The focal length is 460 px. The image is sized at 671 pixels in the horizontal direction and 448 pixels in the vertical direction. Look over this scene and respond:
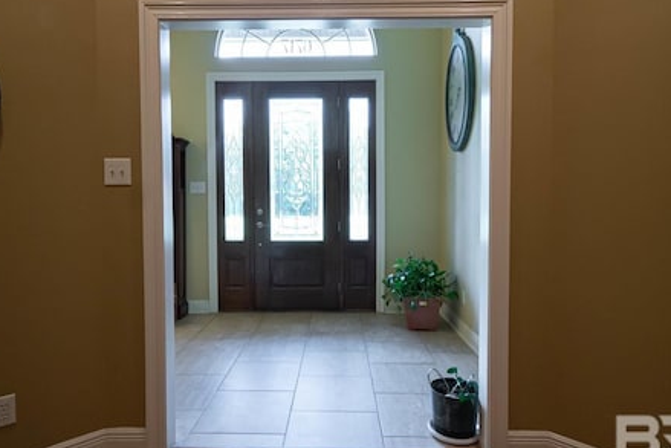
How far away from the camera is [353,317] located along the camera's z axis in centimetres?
463

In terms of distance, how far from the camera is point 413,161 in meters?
4.77

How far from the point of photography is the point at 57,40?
186 cm

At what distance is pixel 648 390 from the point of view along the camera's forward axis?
1.80 metres

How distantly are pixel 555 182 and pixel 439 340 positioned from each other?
2241 mm

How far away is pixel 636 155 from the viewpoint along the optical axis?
1769 millimetres

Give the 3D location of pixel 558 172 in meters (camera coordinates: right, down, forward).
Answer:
(0.94, -0.22, 1.98)

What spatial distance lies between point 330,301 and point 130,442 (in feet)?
9.68

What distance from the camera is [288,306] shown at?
4.88 m

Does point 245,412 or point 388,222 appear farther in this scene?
point 388,222

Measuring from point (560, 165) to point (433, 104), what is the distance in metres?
2.95

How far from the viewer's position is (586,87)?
1882 millimetres

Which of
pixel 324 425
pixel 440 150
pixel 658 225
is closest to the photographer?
pixel 658 225

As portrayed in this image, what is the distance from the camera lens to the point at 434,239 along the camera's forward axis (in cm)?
482

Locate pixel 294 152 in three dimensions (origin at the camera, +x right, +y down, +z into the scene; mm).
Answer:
(-428, -739, 4738)

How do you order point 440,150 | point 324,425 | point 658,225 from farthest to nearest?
point 440,150 → point 324,425 → point 658,225

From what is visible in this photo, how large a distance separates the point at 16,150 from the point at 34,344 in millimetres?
782

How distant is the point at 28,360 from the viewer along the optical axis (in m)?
1.84

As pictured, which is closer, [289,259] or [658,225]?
[658,225]

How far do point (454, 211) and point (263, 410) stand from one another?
251cm

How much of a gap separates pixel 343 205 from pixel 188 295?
74.1 inches

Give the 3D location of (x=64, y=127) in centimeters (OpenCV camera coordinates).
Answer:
(-113, -40, 189)

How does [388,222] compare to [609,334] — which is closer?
[609,334]
